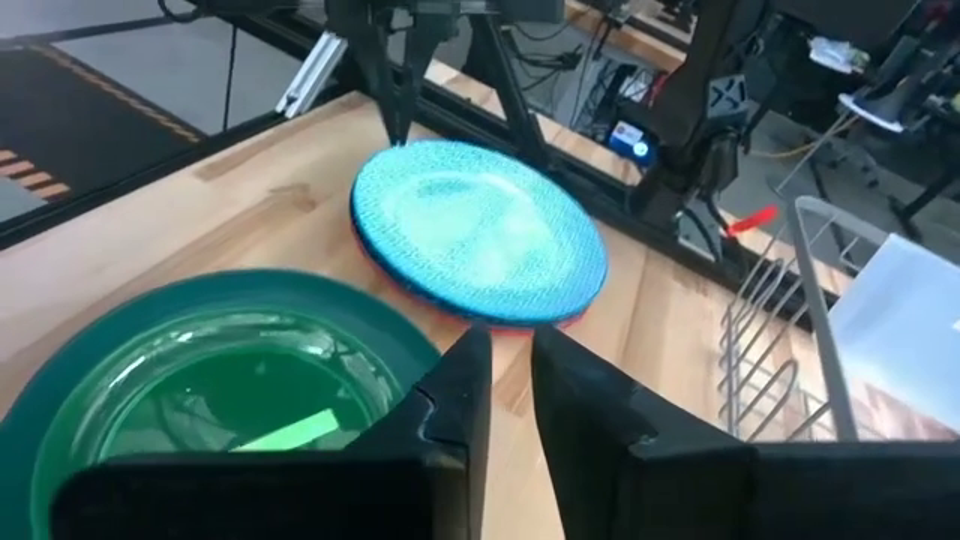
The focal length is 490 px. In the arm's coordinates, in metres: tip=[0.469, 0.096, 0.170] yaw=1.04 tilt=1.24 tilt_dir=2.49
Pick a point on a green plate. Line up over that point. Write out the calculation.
Green plate: at (251, 359)
Going straight down, the gripper lands: below the image
Error right in the image ≈ -0.084 m
Error up in the image ≈ 0.097 m
Image right, in the arm's axes = (cos(yaw), sin(yaw)) = (cos(1.04), sin(1.04)) = (0.506, 0.862)
Image up, in the arm's axes = (-sin(yaw), cos(yaw)) = (-0.862, 0.506)
Move = error right × image right + error up × image up = -0.084 × (0.506, 0.862) + 0.097 × (-0.862, 0.506) = (-0.126, -0.023) m
New position = tip + move = (0.469, 0.096) + (-0.126, -0.023) = (0.343, 0.073) m
Length of the move = √((-0.126)² + (-0.023)²) = 0.128 m
Lined up before the move (within 0.02 m)? 0.128 ≥ 0.02, so no
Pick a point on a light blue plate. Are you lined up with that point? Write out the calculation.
Light blue plate: at (474, 231)
Going straight down, the gripper lands: below the image
Error right in the image ≈ 0.039 m
Error up in the image ≈ 0.249 m
Image right, in the arm's axes = (cos(yaw), sin(yaw)) = (cos(1.04), sin(1.04)) = (0.506, 0.862)
Image up, in the arm's axes = (-sin(yaw), cos(yaw)) = (-0.862, 0.506)
Move = error right × image right + error up × image up = 0.039 × (0.506, 0.862) + 0.249 × (-0.862, 0.506) = (-0.195, 0.160) m
New position = tip + move = (0.469, 0.096) + (-0.195, 0.160) = (0.274, 0.256) m
Length of the move = √((-0.195)² + 0.160²) = 0.252 m
Lined up (within 0.02 m)? 0.252 ≥ 0.02, so no
